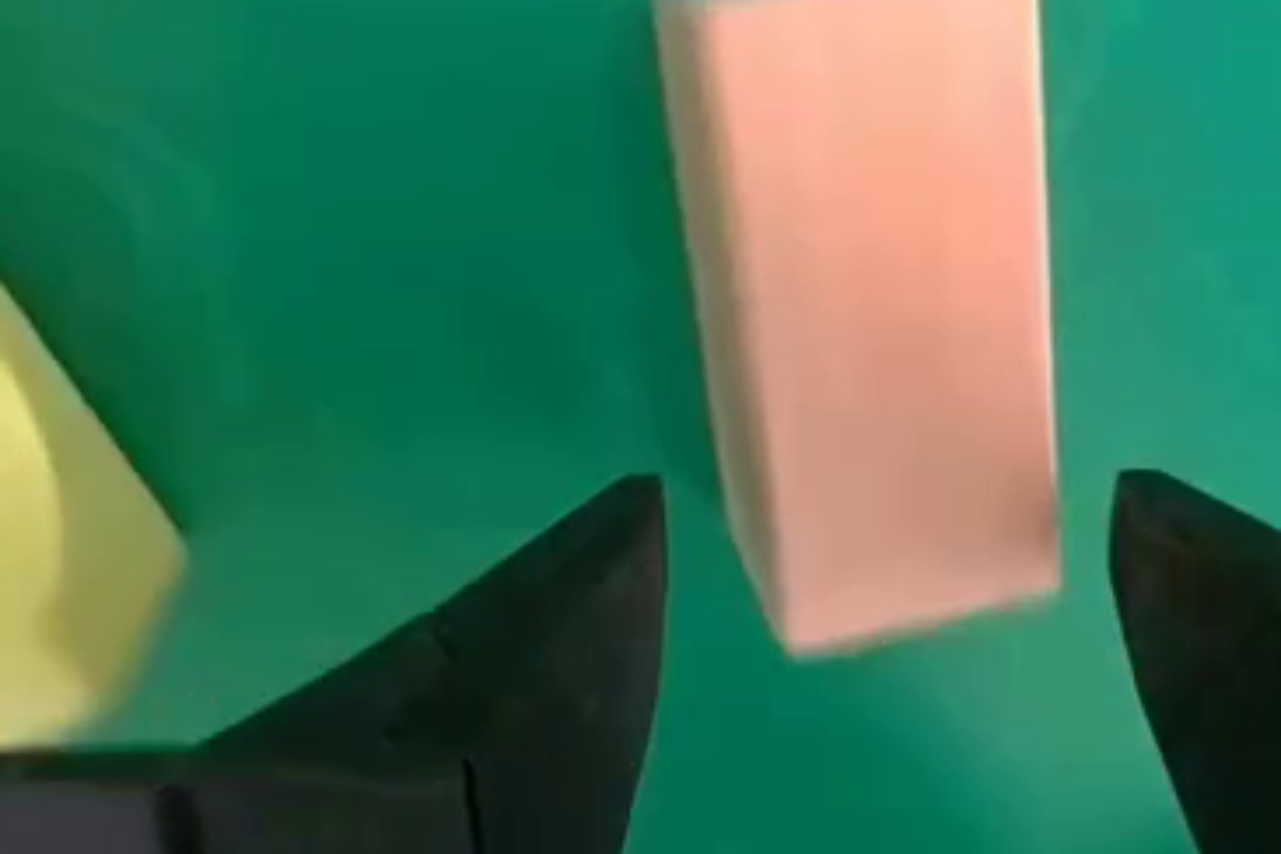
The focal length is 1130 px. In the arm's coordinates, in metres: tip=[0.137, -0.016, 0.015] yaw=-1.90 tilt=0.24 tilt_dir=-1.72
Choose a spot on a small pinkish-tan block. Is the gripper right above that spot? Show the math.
Small pinkish-tan block: at (869, 288)
Where the gripper would land: (888, 518)
Error right in the image ≈ -0.007 m
Error up in the image ≈ 0.028 m
Image right, in the arm's axes = (cos(yaw), sin(yaw)) = (cos(-1.90), sin(-1.90)) = (-0.323, -0.946)
Image up, in the arm's axes = (-sin(yaw), cos(yaw)) = (0.946, -0.323)
Move = error right * image right + error up * image up = -0.007 * (-0.323, -0.946) + 0.028 * (0.946, -0.323) = (0.029, -0.002) m
Goal = tip + move = (0.137, -0.016) + (0.029, -0.002) = (0.166, -0.018) m
Length of the move = sqrt(0.029^2 + (-0.002)^2) = 0.029 m
Lined up (within 0.02 m)? 0.029 >= 0.02, so no
